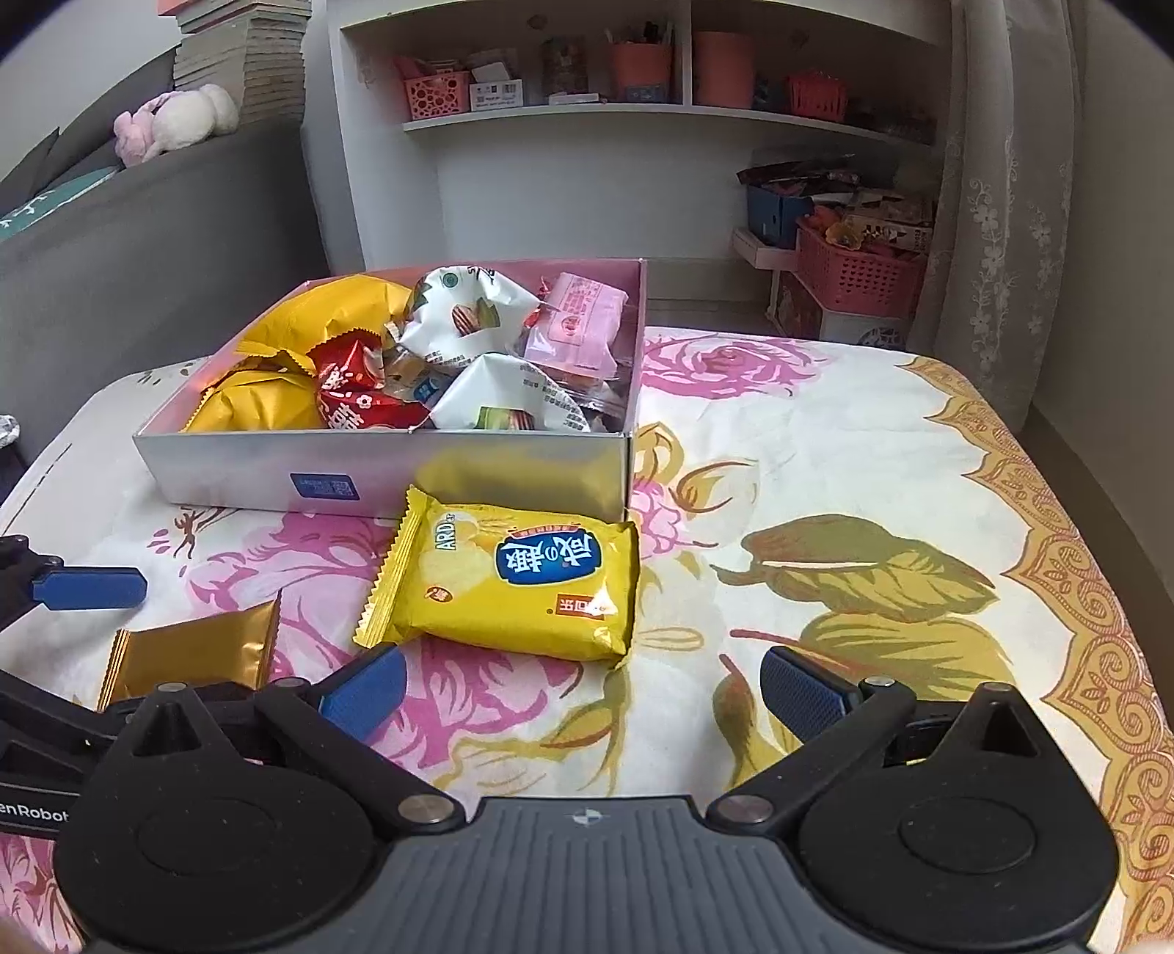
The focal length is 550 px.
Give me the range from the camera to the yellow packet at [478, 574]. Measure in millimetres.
169 millimetres
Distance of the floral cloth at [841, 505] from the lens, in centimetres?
21.7 centimetres
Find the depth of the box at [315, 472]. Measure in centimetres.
20.2 centimetres
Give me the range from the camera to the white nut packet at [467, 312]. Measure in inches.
9.0 inches
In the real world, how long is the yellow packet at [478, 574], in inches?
3.3 inches
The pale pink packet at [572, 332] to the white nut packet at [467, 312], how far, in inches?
2.0 inches
